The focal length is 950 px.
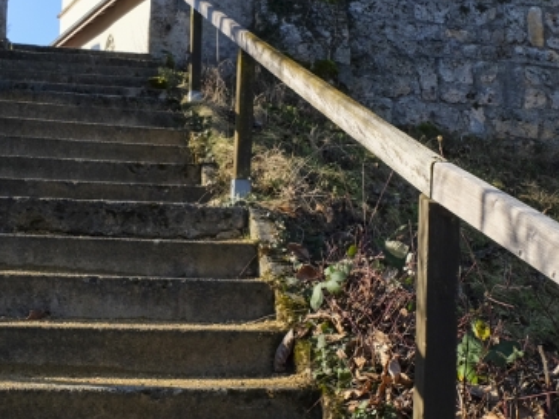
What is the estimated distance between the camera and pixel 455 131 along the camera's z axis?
8.27 meters

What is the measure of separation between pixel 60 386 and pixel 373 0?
19.7 ft

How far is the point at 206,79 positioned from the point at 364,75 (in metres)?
1.70

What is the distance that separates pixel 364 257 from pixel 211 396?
0.91m

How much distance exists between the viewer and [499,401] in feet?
8.48

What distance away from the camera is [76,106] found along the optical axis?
592cm

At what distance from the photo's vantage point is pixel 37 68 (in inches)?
280

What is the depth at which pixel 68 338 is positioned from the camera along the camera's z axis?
326 cm

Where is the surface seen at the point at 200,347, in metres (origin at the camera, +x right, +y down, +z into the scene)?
(-0.28, 0.49, 3.35)

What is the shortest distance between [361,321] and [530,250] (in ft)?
4.86

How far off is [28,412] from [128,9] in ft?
23.1

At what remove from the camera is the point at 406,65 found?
8289 mm

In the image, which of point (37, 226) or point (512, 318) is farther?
point (512, 318)

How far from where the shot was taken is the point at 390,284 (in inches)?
134

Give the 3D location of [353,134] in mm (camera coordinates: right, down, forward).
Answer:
(242, -244, 3110)

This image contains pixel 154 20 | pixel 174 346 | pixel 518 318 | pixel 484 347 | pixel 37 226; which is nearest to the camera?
pixel 484 347

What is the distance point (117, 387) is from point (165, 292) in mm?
716

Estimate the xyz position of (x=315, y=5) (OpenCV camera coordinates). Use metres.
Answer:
(0.31, -1.75, 8.24)

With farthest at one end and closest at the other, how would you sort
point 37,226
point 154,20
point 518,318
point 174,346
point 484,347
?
point 154,20 > point 518,318 > point 37,226 > point 174,346 > point 484,347

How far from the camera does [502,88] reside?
27.6 feet

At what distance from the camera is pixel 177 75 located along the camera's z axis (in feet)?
23.6

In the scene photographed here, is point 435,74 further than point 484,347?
Yes

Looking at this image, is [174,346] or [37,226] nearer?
[174,346]
